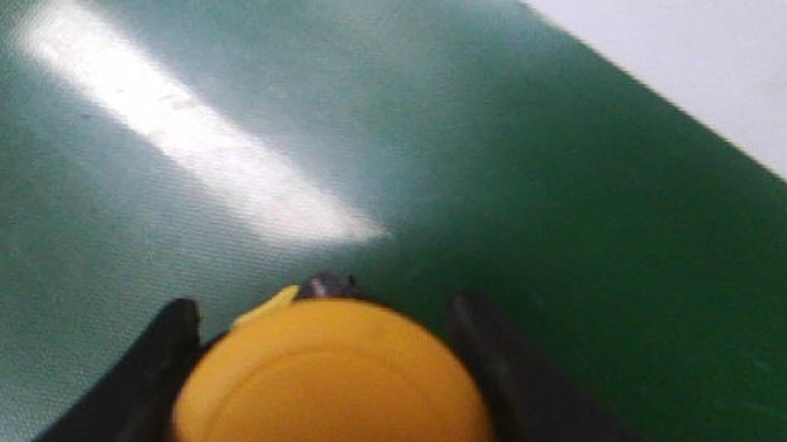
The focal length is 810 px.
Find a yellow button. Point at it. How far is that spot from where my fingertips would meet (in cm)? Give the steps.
Where the fingertips would meet: at (341, 362), depth ≈ 11.7 cm
Yellow button: at (334, 431), depth ≈ 8.8 cm
Ahead = object depth - fingertip depth = 8.8 - 11.7 = -2.9 cm
Right of the fingertips ≈ -0.1 cm
Down from the fingertips ≈ -0.1 cm
Distance = √(ahead² + right² + down²) = √((-2.9)² + (-0.1)² + (-0.1)²) = 2.9 cm
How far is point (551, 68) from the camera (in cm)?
17.6
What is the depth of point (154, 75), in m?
0.180
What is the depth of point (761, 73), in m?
0.246
